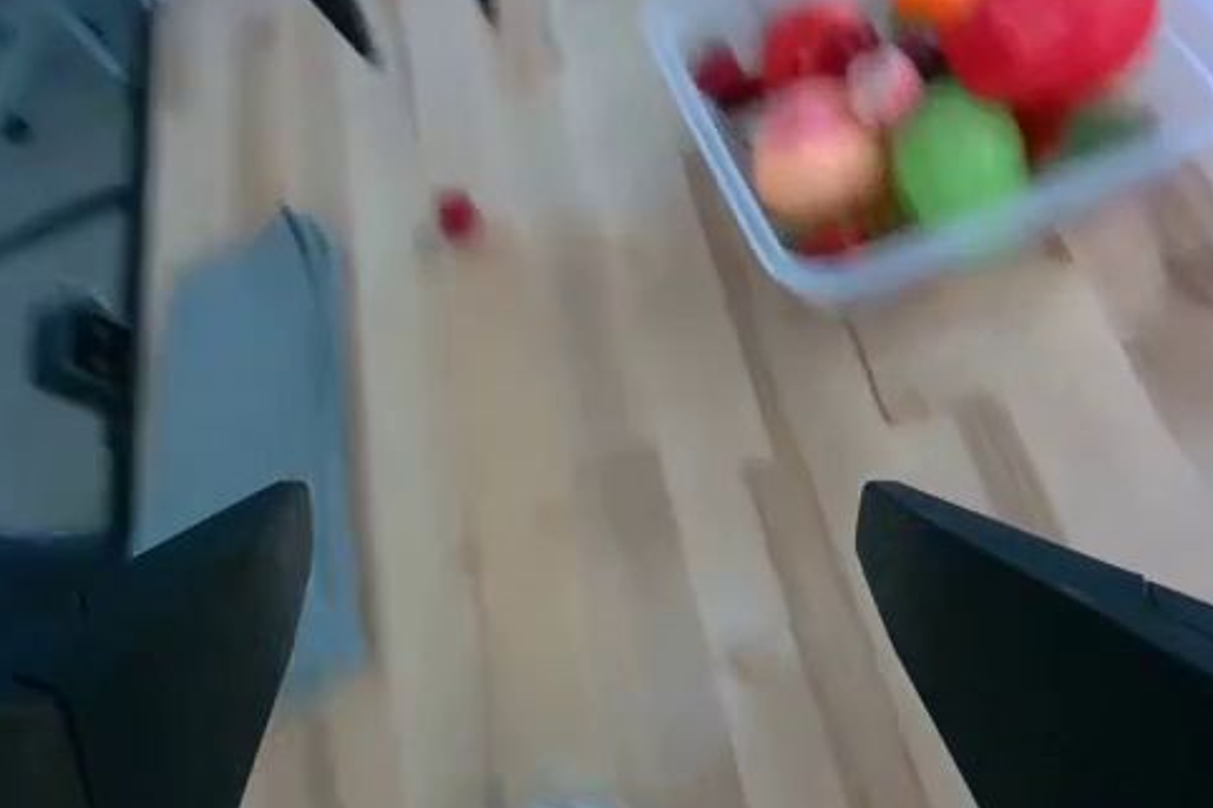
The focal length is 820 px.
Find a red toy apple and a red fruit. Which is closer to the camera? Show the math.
Red toy apple: pixel (1053, 36), depth ≈ 26.9 cm
Red fruit: pixel (819, 36), depth ≈ 34.2 cm
Depths: 26.9 < 34.2
Closer: red toy apple
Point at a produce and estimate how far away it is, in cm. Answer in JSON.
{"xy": [957, 142], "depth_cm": 29.7}
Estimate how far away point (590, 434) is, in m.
0.358
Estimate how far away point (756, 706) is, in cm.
29.8
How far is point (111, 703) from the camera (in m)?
0.062
